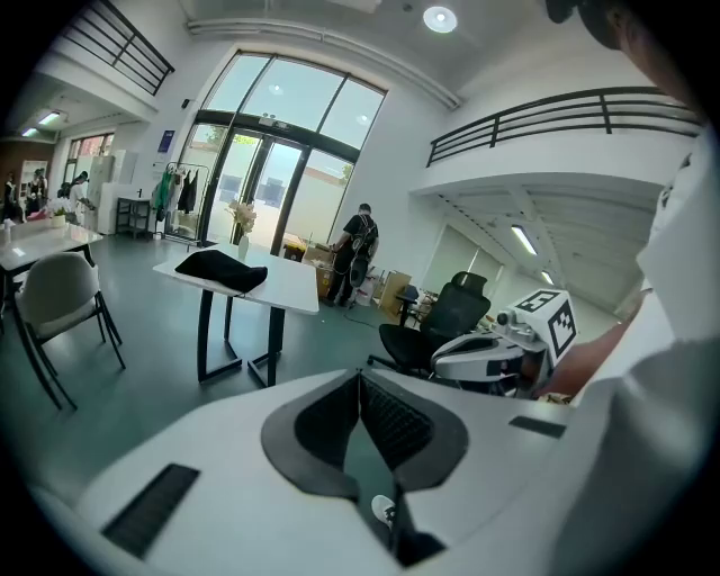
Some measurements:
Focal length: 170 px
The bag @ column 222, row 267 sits 57 centimeters from the camera.
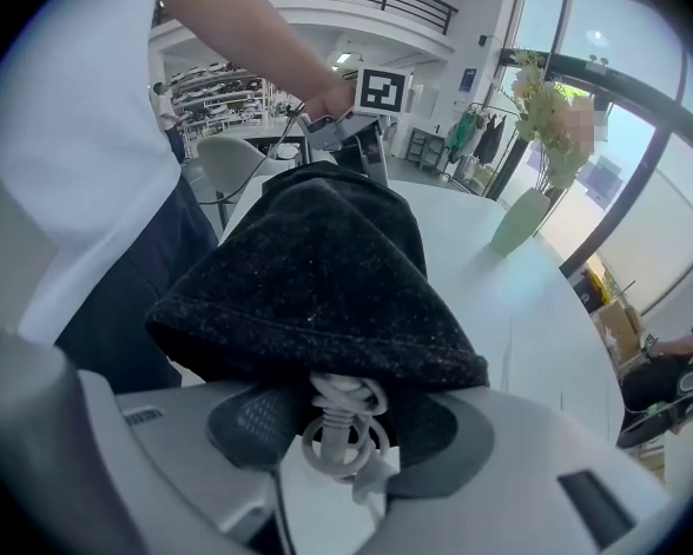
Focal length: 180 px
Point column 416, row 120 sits 280 centimeters from the camera.
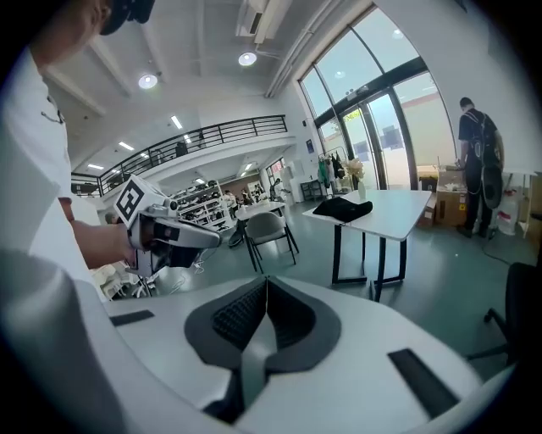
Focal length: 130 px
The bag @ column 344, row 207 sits 68 centimeters from the camera.
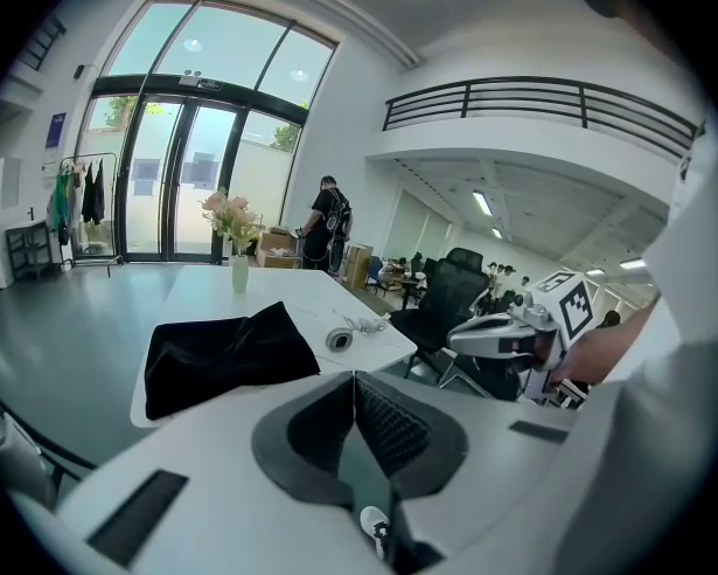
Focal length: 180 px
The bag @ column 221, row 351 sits 30 centimeters from the camera.
